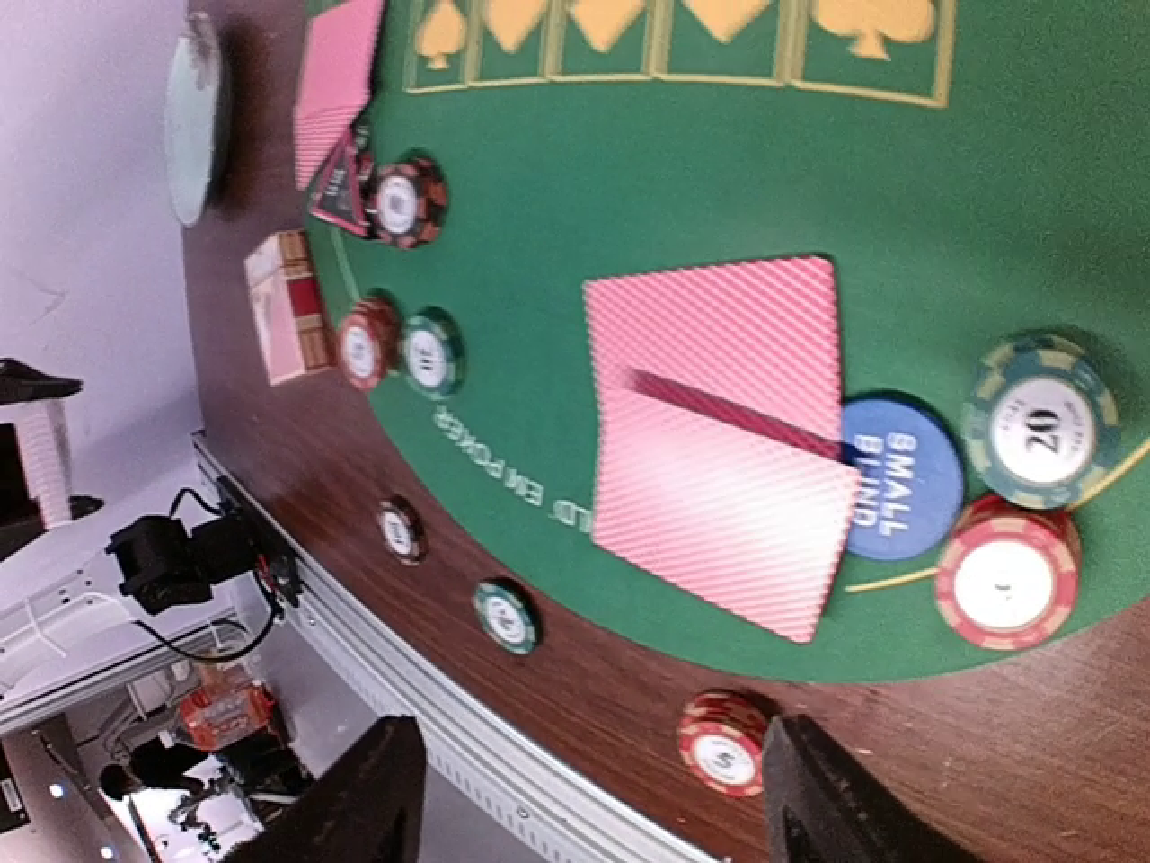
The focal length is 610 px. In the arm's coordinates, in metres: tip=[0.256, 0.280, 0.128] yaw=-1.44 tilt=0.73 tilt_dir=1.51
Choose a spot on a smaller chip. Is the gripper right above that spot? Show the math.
Smaller chip: pixel (509, 619)
Spot straight below the gripper: (826, 534)
Offset right in the picture ≈ -0.148 m
Offset up in the picture ≈ -0.093 m
Picture right, in the arm's axes = (cos(yaw), sin(yaw)) = (cos(-1.44), sin(-1.44)) = (0.130, -0.991)
Picture up, in the arm's axes = (-sin(yaw), cos(yaw)) = (0.991, 0.130)
Move = offset right × picture right + offset up × picture up = -0.148 × (0.130, -0.991) + (-0.093) × (0.991, 0.130) = (-0.111, 0.135) m
Target = tip + move = (0.256, 0.280) + (-0.111, 0.135) = (0.145, 0.415) m
Distance to move = √((-0.111)² + 0.135²) = 0.175 m
Lined up (within 0.02 m)? 0.175 ≥ 0.02, so no
